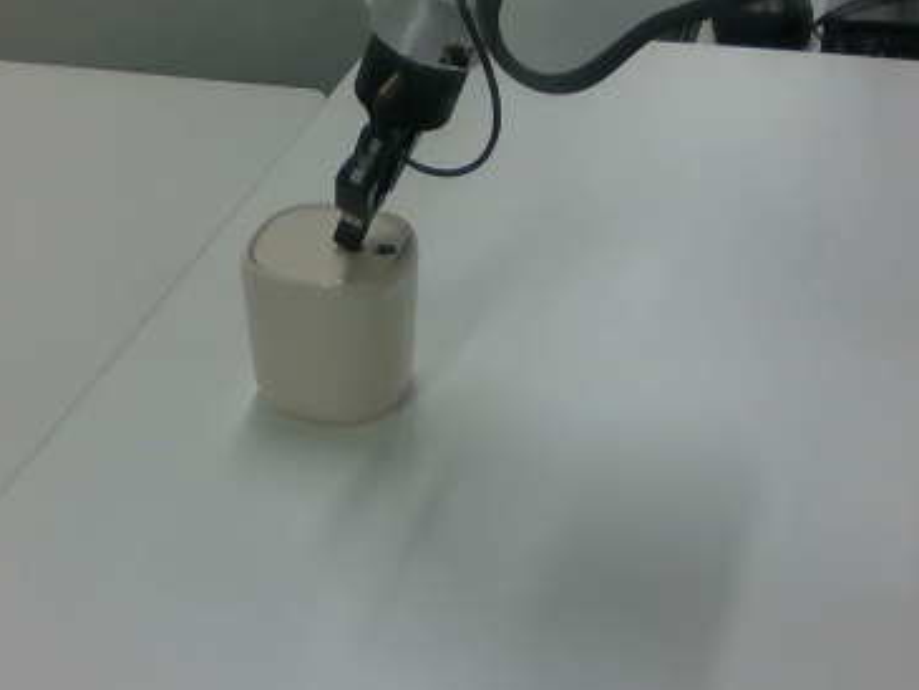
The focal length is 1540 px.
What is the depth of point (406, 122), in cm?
108.1
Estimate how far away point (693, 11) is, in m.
0.886
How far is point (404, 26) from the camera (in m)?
1.032
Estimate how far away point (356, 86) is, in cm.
109.6
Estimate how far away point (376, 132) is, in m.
1.090
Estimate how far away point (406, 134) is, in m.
1.129
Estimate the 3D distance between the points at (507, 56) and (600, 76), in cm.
5.7
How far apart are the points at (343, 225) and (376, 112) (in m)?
0.114
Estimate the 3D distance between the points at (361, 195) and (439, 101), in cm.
8.5
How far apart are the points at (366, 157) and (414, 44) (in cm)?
9.4
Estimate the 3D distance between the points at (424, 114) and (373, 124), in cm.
3.7
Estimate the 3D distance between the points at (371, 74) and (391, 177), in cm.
8.5
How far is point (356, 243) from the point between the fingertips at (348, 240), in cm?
1.3
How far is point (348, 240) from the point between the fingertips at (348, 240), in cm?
1.8
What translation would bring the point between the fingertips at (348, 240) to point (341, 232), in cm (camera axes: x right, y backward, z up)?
-0.6, 1.9, 0.3
